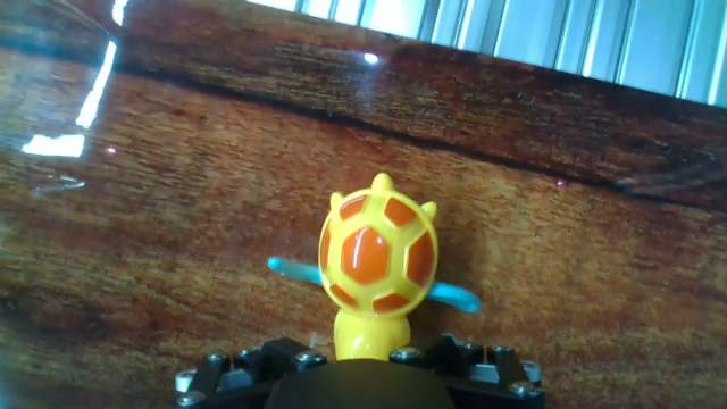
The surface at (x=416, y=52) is 0 centimetres above the table.
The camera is 31 centimetres above the table.
